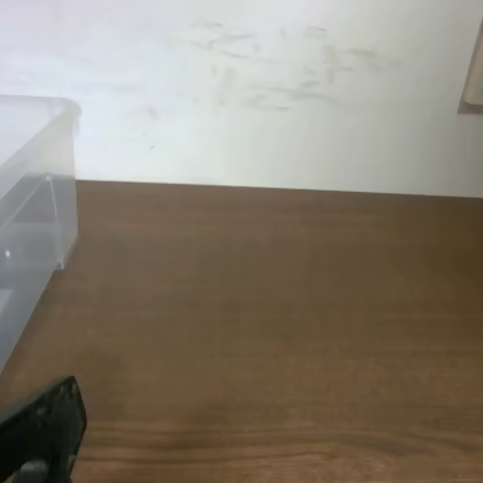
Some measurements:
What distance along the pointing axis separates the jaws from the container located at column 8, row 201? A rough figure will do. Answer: Around 7 in to go.
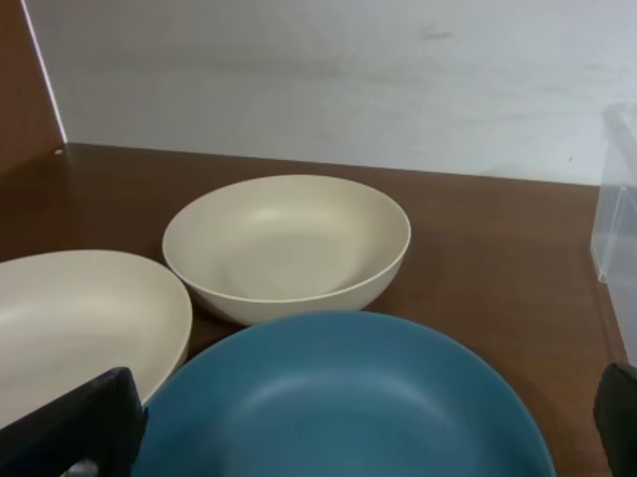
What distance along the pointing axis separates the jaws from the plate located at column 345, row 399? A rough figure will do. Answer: Around 6 in to go.
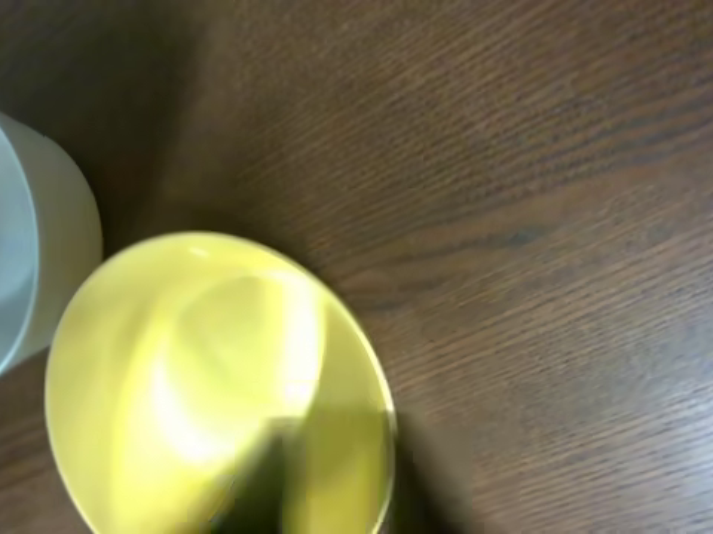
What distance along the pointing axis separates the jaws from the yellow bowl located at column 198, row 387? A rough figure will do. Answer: Around 3 in to go.
